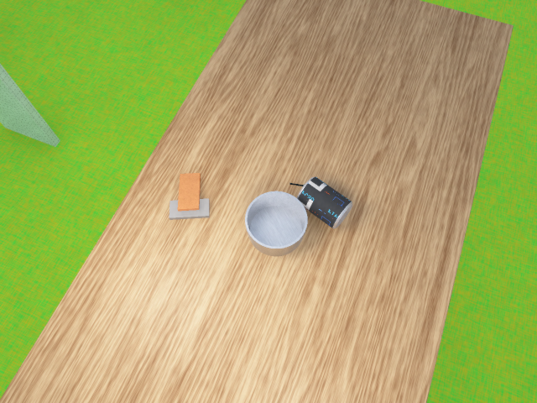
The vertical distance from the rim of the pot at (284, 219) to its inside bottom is 6.0 centimeters.
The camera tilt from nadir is 26°.
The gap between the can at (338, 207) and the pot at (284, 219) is 0.6 centimeters.
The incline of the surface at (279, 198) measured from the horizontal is 87°.
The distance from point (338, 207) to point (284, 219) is 13.7 centimeters.
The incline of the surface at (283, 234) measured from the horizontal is 0°.
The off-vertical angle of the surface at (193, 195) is 81°.
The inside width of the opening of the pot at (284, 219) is 12.7 centimeters.
